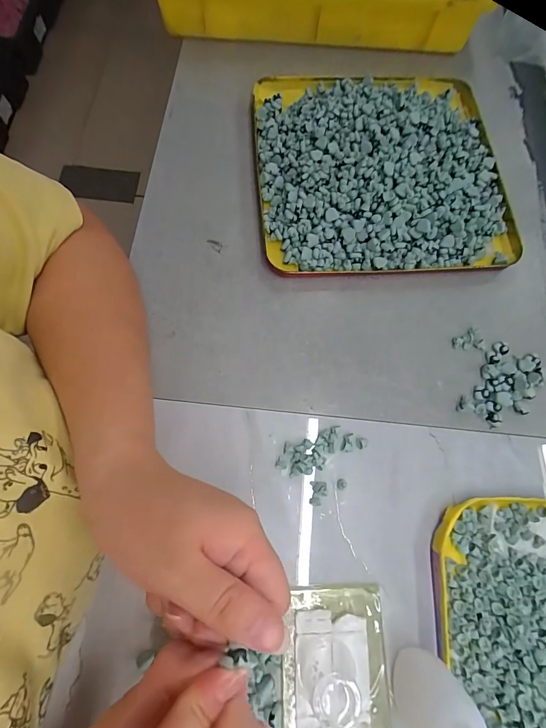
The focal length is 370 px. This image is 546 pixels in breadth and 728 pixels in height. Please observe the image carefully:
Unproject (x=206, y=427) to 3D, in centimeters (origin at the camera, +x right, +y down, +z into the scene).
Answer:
(-5.3, 5.1, 29.2)

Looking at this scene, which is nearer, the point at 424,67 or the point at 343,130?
the point at 343,130

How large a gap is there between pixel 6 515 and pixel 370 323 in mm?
281

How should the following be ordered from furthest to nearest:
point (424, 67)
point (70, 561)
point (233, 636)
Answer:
point (424, 67), point (70, 561), point (233, 636)

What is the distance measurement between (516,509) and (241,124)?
1.511 feet

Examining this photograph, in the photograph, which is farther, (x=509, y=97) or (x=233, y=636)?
(x=509, y=97)

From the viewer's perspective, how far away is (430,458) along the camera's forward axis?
29.2 cm

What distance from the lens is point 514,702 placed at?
0.762 feet

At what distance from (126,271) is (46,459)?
0.15 meters

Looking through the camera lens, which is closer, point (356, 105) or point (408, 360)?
point (408, 360)

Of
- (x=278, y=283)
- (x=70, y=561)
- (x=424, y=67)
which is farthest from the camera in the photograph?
(x=424, y=67)

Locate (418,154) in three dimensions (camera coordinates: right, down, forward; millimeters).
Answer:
(137, -197, 345)

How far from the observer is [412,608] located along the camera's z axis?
25.7 cm

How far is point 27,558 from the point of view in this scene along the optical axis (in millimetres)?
176

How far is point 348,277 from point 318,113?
0.530 feet

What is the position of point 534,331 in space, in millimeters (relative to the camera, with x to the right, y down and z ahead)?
(232, -29, 325)

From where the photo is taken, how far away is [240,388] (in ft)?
0.99

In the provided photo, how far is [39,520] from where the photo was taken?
0.18m

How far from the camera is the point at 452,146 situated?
356 mm

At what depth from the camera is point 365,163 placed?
33.5 cm

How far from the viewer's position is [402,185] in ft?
1.10

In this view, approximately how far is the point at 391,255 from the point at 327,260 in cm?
5.8

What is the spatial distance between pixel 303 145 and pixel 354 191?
0.07 metres
